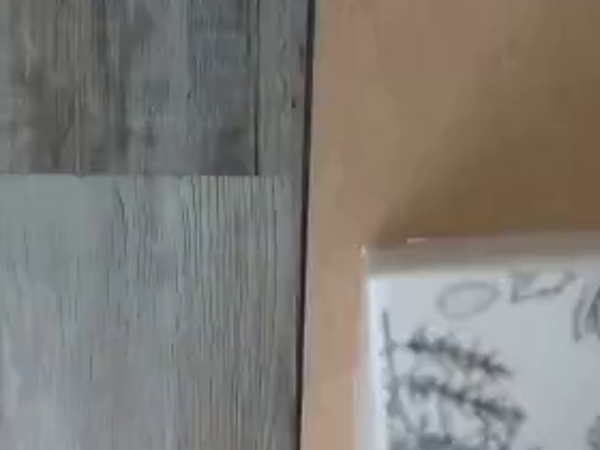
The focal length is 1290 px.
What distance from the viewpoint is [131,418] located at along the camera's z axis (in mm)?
373

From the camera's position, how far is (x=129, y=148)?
373mm

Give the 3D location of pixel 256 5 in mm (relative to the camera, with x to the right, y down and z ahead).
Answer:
(-13, -63, 372)

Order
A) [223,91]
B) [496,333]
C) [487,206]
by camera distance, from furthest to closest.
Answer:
[223,91] > [487,206] > [496,333]

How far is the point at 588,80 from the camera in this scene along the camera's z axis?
11.60 inches

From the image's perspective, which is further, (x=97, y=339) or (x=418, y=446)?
(x=97, y=339)

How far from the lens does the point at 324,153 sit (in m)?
0.298

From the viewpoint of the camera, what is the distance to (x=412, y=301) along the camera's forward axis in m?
0.116

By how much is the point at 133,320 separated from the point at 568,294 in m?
0.269

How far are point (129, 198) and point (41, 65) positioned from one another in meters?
0.046

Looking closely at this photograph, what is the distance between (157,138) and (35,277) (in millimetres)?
53

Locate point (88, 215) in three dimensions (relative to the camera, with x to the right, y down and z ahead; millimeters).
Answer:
(-61, -3, 373)

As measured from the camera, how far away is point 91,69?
37.3cm

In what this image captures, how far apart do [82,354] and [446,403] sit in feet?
0.884

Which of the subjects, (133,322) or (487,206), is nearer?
(487,206)

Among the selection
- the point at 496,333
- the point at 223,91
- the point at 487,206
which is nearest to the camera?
the point at 496,333

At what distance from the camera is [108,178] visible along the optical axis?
0.373m

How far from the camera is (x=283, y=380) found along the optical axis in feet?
1.221

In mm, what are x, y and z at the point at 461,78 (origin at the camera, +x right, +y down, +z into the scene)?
(37, -34, 296)

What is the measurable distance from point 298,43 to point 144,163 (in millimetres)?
56

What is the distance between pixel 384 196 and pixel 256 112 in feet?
0.282

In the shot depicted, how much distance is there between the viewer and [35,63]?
0.374 metres

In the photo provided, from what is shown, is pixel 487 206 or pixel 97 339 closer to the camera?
pixel 487 206
